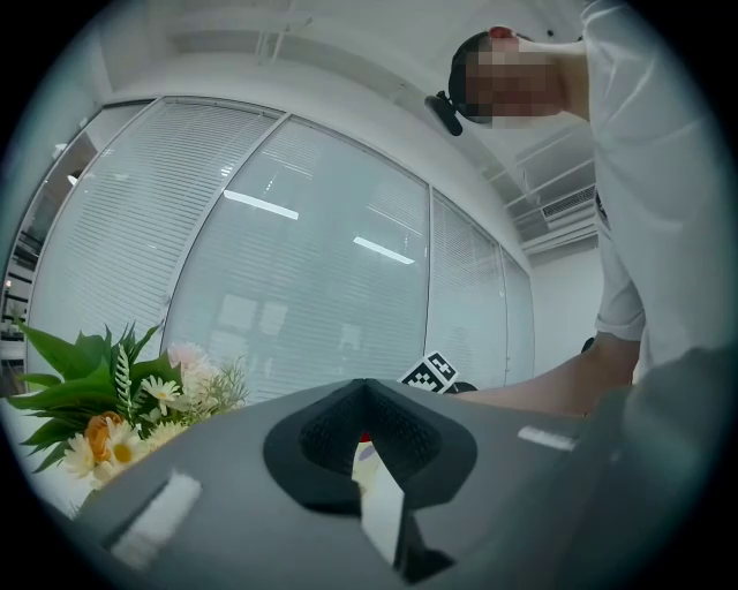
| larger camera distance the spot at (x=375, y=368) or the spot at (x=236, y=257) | The spot at (x=375, y=368). |
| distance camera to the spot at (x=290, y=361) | 57cm. |
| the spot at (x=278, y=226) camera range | 63cm. |
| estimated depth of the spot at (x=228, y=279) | 52cm. |
